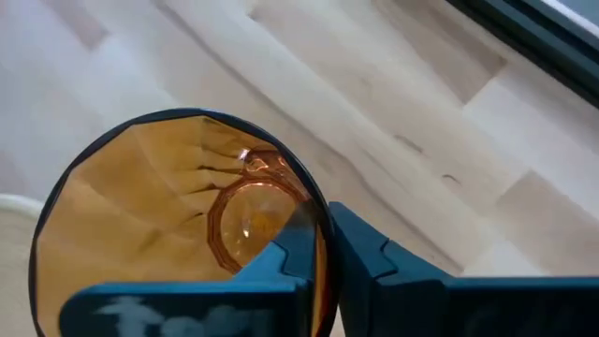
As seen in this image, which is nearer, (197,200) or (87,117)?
(197,200)

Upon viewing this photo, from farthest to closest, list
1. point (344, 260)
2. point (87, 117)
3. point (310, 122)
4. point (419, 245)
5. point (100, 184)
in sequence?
point (87, 117), point (310, 122), point (419, 245), point (100, 184), point (344, 260)

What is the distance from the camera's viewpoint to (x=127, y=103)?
0.789 ft

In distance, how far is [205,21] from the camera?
0.778 feet

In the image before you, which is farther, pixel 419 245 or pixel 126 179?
pixel 419 245

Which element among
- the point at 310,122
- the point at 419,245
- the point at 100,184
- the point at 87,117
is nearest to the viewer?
the point at 100,184

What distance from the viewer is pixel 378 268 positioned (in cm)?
6.4

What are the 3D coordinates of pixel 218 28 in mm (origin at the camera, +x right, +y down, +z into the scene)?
(-61, -107, 234)

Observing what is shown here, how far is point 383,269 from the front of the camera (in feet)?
0.208

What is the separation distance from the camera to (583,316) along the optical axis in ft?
0.119

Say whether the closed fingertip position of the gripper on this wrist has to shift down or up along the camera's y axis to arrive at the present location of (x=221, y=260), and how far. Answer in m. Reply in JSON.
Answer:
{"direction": "down", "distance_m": 0.025}

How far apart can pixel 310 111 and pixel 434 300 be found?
0.181 m

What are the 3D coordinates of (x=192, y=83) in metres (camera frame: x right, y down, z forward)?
(-0.081, -0.063, 0.232)

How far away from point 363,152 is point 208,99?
0.121m

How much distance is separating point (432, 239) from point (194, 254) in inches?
5.56

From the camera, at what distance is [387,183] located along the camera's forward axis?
0.652 ft

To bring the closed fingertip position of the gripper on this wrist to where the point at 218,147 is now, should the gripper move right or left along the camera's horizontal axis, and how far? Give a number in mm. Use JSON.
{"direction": "left", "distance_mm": 44}

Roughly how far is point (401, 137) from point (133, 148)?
0.156m

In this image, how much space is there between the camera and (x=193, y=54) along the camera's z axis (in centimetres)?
23.5

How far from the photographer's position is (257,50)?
22.6 centimetres

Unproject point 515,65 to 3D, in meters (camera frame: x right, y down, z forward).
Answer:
(0.139, -0.065, 0.194)

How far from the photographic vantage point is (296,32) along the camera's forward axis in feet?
0.731

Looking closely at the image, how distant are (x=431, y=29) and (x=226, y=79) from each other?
0.487 feet

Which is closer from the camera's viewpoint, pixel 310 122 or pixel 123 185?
pixel 123 185

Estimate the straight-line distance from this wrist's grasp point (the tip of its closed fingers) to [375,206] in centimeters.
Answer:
9.8

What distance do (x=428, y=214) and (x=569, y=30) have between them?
13.3cm

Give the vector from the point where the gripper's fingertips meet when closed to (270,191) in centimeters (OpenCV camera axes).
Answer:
(-2.3, -0.7, 2.9)
